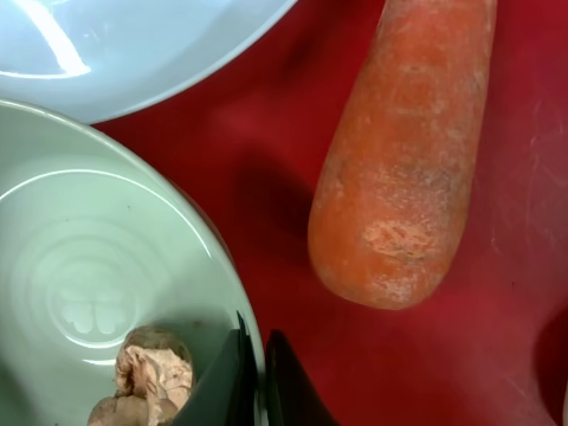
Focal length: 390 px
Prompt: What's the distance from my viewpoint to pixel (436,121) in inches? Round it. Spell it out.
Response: three inches

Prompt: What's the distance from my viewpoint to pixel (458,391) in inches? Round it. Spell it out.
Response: five inches

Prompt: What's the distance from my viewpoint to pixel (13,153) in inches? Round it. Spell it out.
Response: three inches

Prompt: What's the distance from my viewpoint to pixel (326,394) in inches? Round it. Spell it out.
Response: five inches

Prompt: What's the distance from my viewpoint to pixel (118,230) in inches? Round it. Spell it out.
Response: four inches

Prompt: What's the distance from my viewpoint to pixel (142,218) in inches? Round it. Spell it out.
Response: four inches

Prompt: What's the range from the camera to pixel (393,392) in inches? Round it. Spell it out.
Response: five inches

